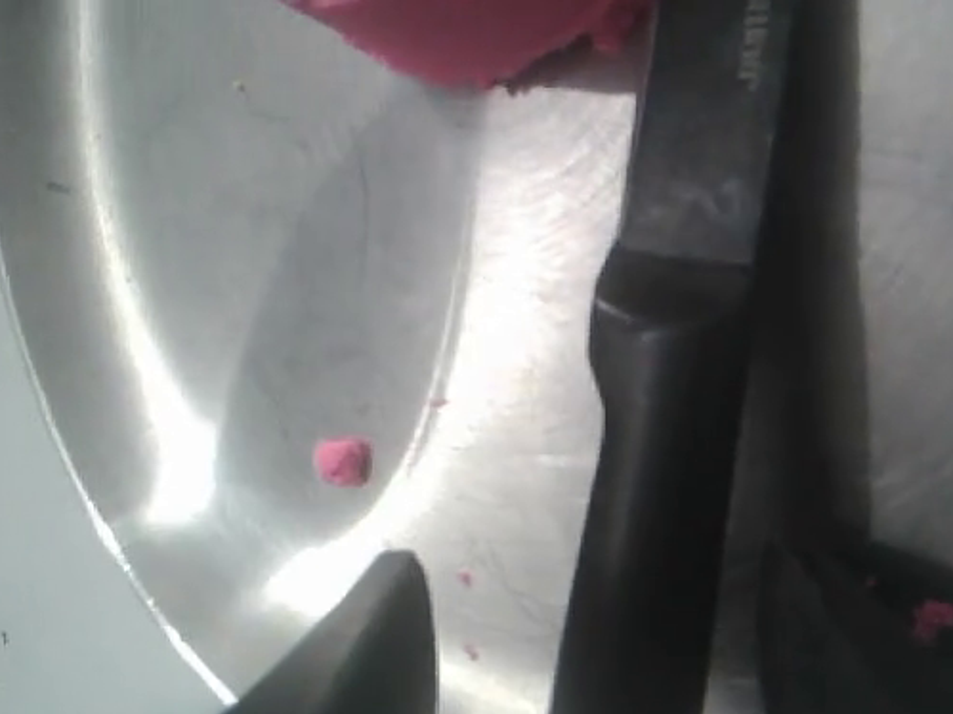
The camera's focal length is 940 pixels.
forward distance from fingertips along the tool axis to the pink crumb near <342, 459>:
5 centimeters
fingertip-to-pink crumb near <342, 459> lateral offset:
4 centimeters left
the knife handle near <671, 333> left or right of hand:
right
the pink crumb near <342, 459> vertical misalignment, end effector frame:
1 centimeter up
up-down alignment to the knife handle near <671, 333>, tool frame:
5 centimeters up
